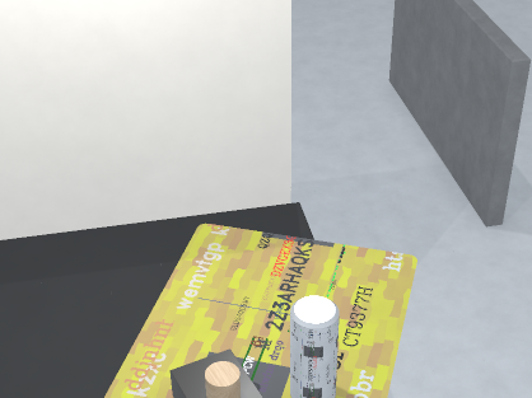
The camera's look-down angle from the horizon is 35 degrees.
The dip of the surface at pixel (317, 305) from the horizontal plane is 0 degrees.
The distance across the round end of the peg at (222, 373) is 1.5 inches.
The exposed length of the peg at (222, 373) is 1.3 inches.
